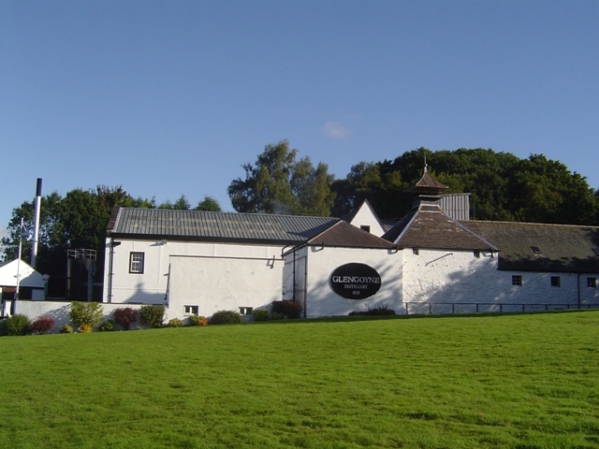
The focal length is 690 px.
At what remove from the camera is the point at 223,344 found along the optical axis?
71.6 feet

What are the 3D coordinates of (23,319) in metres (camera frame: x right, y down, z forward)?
(-13.51, 4.66, 33.59)

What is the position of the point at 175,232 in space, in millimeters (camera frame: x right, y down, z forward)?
(-8675, 556, 47938)

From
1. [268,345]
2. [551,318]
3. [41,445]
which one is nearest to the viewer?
[41,445]

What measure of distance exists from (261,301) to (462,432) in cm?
2791

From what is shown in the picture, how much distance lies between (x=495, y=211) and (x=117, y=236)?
4269 cm

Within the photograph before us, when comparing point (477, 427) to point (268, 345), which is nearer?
point (477, 427)

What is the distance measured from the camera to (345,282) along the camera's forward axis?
123 ft

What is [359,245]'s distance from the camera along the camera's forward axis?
3794 cm

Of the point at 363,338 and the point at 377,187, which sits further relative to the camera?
the point at 377,187

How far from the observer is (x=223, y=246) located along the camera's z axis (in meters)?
48.6

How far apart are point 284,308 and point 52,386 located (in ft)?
69.7

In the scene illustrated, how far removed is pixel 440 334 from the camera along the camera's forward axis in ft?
70.0

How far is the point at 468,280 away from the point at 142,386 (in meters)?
29.5

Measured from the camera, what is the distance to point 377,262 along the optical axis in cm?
3816

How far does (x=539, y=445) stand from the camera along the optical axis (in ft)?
32.9

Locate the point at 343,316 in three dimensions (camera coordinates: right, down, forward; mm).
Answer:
(2234, 4633, 34438)

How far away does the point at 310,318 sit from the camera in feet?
113

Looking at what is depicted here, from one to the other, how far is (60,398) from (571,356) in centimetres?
1164

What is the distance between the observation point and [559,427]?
10812 millimetres

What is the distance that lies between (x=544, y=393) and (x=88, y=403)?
914cm

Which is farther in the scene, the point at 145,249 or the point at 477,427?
the point at 145,249

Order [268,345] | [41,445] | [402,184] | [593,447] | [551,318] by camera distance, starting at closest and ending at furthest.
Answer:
[593,447] → [41,445] → [268,345] → [551,318] → [402,184]
